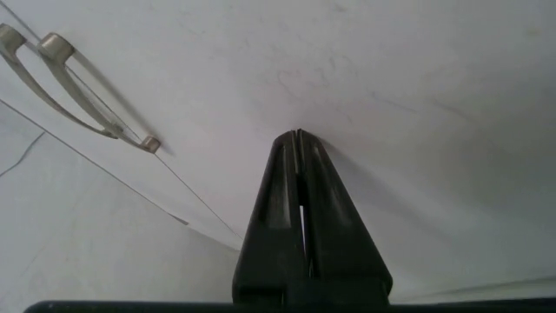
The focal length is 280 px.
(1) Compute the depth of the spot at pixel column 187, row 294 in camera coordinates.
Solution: 767 mm.
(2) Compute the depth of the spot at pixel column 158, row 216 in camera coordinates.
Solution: 868 mm.
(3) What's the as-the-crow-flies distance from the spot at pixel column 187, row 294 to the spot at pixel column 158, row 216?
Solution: 246 mm.
